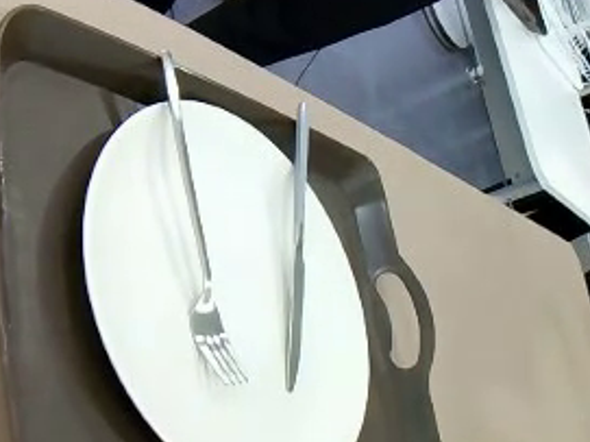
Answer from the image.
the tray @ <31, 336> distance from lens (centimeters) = 37.8
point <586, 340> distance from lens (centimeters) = 114.7
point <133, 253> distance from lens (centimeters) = 43.6
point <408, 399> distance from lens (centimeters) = 62.1
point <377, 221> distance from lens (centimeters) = 67.2
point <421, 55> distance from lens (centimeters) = 319.8
